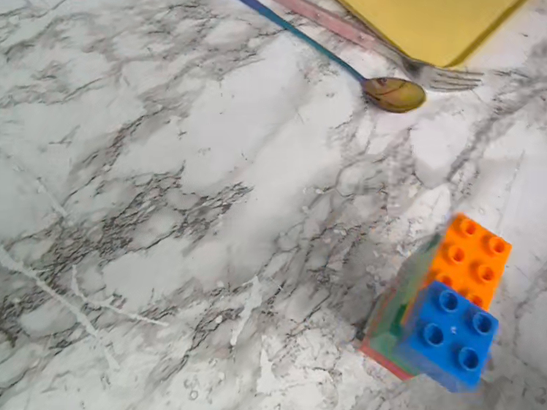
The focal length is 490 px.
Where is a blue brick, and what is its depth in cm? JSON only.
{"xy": [449, 337], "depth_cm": 20.8}
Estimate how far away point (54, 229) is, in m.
0.350
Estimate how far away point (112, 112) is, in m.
0.393
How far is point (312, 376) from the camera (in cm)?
32.8
